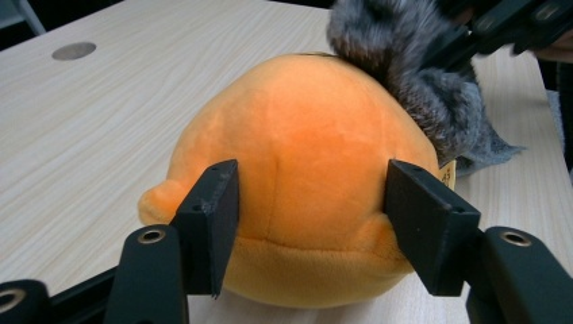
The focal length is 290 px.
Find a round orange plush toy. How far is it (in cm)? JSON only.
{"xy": [304, 135], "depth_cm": 9.2}
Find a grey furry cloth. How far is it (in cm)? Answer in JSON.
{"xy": [420, 88], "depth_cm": 13.7}
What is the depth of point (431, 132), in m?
0.139
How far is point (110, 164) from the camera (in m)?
0.227
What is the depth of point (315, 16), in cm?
42.3
